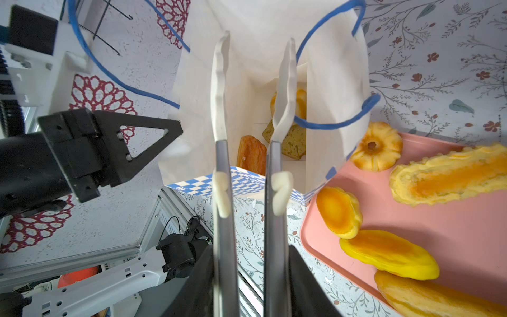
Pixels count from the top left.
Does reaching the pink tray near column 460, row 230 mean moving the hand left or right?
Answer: Right, as far as I can tell.
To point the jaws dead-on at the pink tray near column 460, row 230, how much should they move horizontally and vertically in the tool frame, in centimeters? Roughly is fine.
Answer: It's 32 cm right and 13 cm down in the gripper's frame.
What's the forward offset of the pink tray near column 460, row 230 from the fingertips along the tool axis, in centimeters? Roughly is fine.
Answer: 13 cm from the fingertips.
